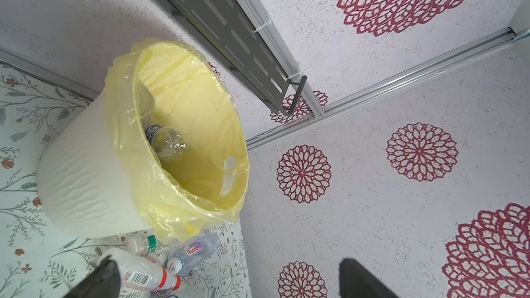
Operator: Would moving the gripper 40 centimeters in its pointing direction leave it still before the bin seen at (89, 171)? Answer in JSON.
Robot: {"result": false}
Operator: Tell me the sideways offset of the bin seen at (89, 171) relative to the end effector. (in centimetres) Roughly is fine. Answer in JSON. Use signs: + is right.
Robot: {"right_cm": -19}
